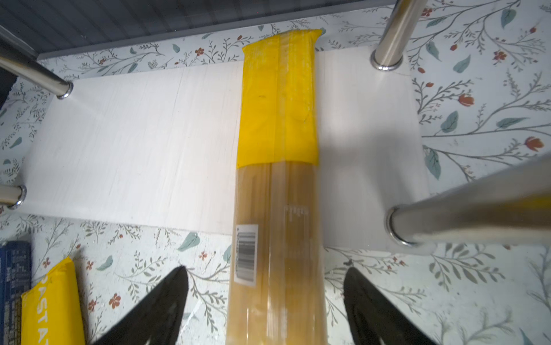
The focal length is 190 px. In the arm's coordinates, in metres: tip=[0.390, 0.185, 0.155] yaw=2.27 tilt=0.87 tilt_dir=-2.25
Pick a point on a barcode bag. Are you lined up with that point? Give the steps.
Barcode bag: at (276, 307)
Going straight down, the gripper lands at: (277, 270)
Offset right in the picture ~ 0.000 m
Offset up in the picture ~ -0.021 m
Picture right, in the arm's axes = (cos(yaw), sin(yaw)) = (cos(2.27), sin(2.27)) = (-0.644, 0.765)
Picture up, in the arm's axes = (-sin(yaw), cos(yaw)) = (-0.765, -0.644)
Move = offset right * picture right + offset up * picture up = 0.000 * (-0.644, 0.765) + (-0.021) * (-0.765, -0.644) = (0.016, 0.014) m
Goal = tip + move = (0.390, 0.185) + (0.016, 0.014) = (0.406, 0.199) m
Length of the move = sqrt(0.016**2 + 0.014**2) = 0.021 m
Lined up (within 0.02 m)? 0.021 >= 0.02, so no
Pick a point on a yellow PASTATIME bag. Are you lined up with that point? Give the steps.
Yellow PASTATIME bag: at (52, 319)
Going straight down, the gripper lands at: (277, 270)
Offset right in the picture ~ -0.285 m
Offset up in the picture ~ -0.059 m
Picture right, in the arm's axes = (cos(yaw), sin(yaw)) = (cos(2.27), sin(2.27)) = (-0.644, 0.765)
Picture up, in the arm's axes = (-sin(yaw), cos(yaw)) = (-0.765, -0.644)
Move = offset right * picture right + offset up * picture up = -0.285 * (-0.644, 0.765) + (-0.059) * (-0.765, -0.644) = (0.229, -0.180) m
Goal = tip + move = (0.390, 0.185) + (0.229, -0.180) = (0.619, 0.005) m
Length of the move = sqrt(0.229**2 + (-0.180)**2) = 0.291 m
Lined up (within 0.02 m)? 0.291 >= 0.02, so no
